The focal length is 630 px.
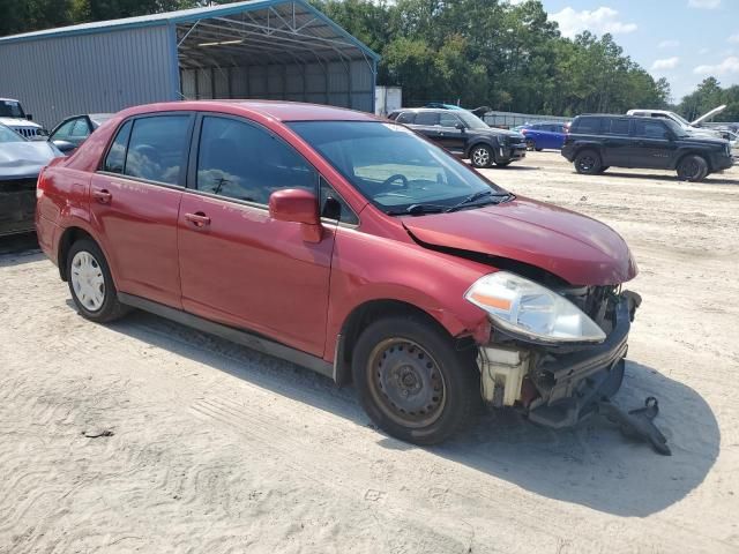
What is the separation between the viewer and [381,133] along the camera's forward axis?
14.2 ft

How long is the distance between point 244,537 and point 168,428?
3.59 feet

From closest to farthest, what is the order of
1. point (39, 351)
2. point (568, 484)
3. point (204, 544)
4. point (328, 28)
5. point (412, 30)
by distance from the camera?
point (204, 544), point (568, 484), point (39, 351), point (328, 28), point (412, 30)

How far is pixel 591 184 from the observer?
15578 millimetres

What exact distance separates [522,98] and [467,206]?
72236mm

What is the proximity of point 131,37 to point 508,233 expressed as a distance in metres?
20.4

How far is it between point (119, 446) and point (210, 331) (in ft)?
3.60

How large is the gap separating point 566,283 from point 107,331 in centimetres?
362

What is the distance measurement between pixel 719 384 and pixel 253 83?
3319 cm

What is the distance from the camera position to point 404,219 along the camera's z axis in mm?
3424

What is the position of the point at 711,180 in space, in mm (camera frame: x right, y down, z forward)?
(9641, -2715, 17688)

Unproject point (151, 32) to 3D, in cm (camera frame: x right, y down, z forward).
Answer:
(-682, -765, 1969)

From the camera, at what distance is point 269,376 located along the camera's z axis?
4.26 metres

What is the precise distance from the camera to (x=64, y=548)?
8.45 ft

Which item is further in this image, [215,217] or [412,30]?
[412,30]

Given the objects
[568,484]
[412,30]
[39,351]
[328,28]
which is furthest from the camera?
[412,30]

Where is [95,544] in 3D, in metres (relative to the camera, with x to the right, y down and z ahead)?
(-1.13, 1.11, 2.60)

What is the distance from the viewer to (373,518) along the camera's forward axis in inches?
111

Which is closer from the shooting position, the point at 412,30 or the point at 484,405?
the point at 484,405

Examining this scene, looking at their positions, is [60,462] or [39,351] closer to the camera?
[60,462]

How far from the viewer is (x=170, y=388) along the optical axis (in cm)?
405

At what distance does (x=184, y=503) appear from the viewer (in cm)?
288

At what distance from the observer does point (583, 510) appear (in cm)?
293
